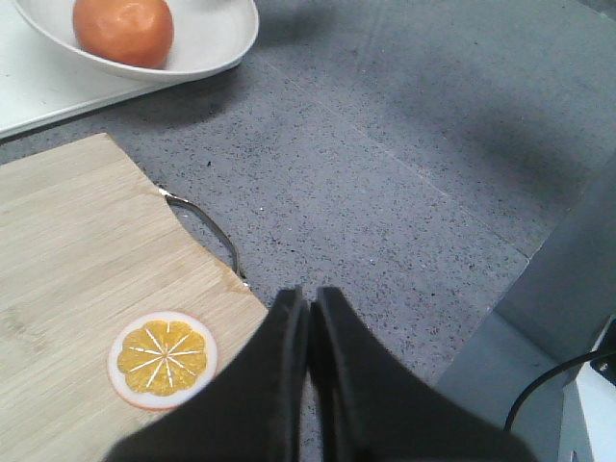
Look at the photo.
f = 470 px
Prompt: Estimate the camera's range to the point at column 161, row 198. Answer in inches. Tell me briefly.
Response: The depth of the point at column 161, row 198 is 13.6 in.

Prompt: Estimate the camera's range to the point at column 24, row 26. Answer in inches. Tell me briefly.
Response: The depth of the point at column 24, row 26 is 18.4 in.

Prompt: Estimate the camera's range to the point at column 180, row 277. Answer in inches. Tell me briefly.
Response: The depth of the point at column 180, row 277 is 12.0 in.

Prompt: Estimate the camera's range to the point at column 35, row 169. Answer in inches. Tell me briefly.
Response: The depth of the point at column 35, row 169 is 13.4 in.

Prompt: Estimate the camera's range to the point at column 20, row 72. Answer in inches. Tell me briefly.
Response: The depth of the point at column 20, row 72 is 16.6 in.

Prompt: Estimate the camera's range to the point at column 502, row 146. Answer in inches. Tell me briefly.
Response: The depth of the point at column 502, row 146 is 20.3 in.

